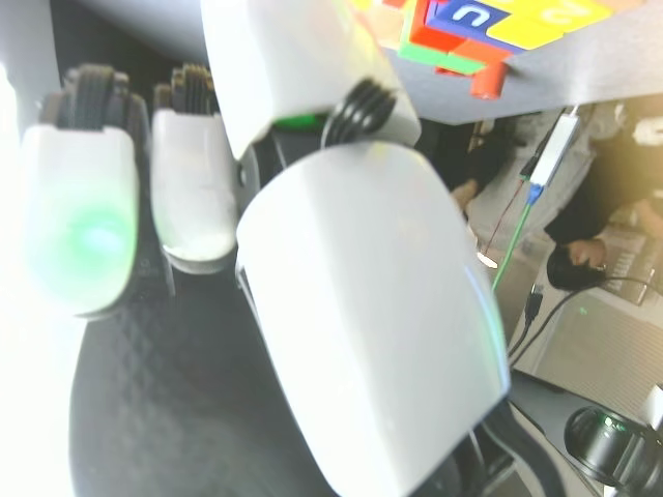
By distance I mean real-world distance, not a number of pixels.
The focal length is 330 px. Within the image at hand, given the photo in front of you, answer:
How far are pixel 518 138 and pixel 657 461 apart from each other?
99.5 cm

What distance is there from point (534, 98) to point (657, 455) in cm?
43.9

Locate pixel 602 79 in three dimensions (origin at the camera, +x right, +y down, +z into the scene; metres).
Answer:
(0.241, -0.169, 0.279)

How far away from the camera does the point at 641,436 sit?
0.370 meters

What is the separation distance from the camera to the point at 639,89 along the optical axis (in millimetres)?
279

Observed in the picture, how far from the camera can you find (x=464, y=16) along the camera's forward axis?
161mm

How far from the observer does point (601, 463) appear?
0.387 metres

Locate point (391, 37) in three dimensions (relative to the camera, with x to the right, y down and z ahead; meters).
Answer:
(0.041, -0.164, 0.230)

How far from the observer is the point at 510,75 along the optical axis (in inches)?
12.83

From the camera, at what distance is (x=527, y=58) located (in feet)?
0.913

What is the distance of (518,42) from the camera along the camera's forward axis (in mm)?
175

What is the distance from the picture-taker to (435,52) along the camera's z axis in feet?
0.712

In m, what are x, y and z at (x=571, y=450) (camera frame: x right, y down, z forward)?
(0.317, 0.247, 0.421)

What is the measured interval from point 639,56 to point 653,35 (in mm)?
35

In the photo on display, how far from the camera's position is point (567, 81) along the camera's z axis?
30.5cm
